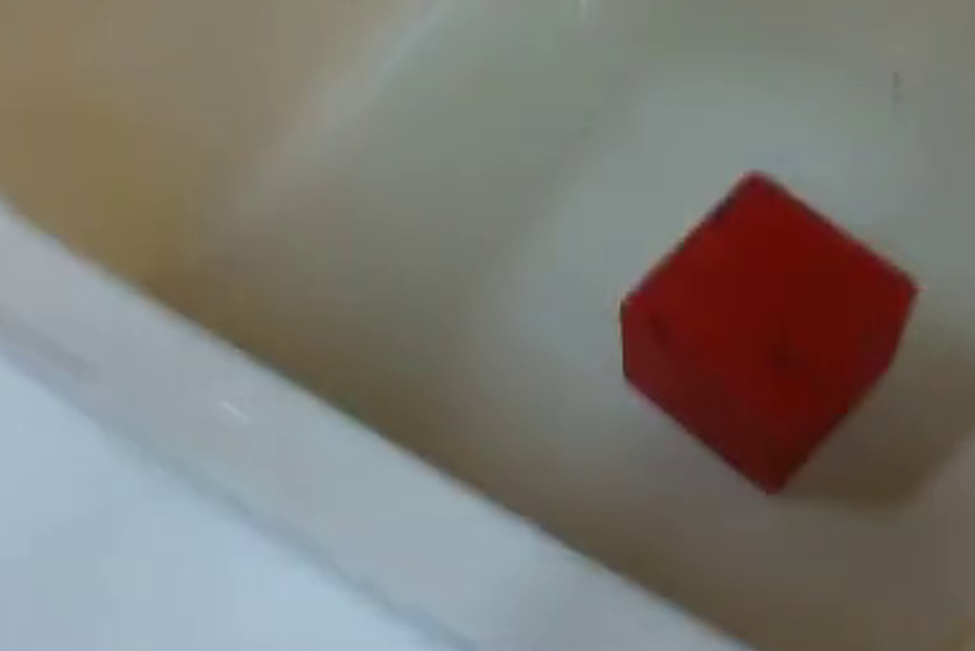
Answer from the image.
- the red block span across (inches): 2
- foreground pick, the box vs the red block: box
